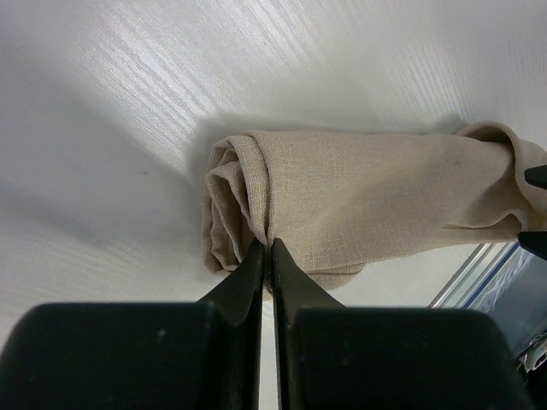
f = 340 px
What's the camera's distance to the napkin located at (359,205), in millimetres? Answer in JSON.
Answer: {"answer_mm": 180}
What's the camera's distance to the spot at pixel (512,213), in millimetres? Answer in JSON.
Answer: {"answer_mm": 228}
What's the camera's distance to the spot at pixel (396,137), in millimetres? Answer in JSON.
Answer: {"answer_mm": 183}
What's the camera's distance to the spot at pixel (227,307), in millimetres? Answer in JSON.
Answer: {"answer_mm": 76}
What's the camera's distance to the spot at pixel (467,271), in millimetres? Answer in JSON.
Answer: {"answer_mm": 339}
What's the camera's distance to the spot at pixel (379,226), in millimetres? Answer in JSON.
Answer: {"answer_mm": 183}
